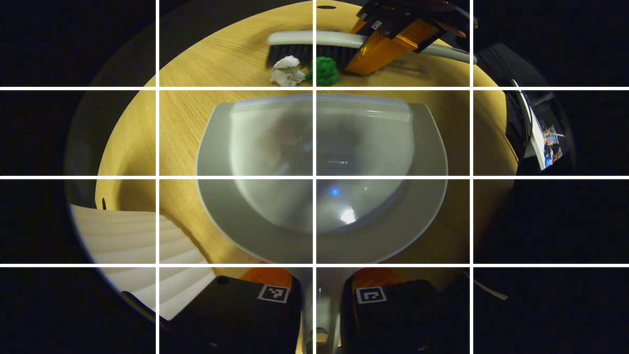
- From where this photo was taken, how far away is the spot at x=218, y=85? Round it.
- around 27 cm
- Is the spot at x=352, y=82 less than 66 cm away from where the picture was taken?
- yes
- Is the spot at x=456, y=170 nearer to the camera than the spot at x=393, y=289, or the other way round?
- the spot at x=393, y=289
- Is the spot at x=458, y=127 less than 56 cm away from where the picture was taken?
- yes
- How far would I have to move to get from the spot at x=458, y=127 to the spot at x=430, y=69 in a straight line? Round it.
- around 20 cm
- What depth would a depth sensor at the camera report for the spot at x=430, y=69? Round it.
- around 27 cm
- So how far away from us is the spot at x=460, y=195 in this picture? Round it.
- around 24 cm
